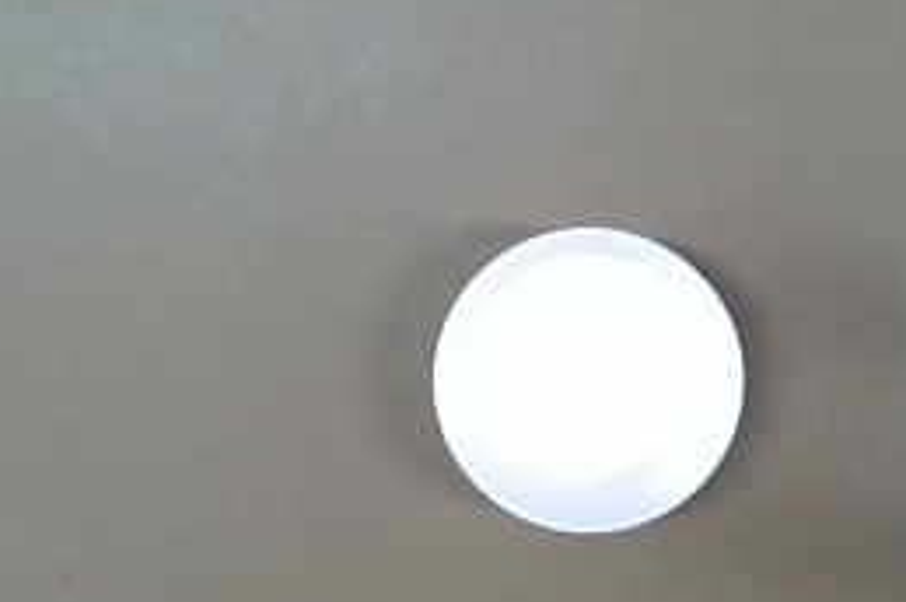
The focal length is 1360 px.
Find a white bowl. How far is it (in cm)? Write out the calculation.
Position in the image: (589, 383)
Edge pixels: (480, 272), (697, 489)
Apparent size = sqrt((697 - 480)^2 + (489 - 272)^2) = 307 px
Real size ≈ 12.6 cm
Distance = focal length * real size / apparent size = 1360 * 12.6 / 307 = 55.8 cm
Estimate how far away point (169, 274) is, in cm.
56.7
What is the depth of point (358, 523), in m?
0.584
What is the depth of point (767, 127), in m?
0.549
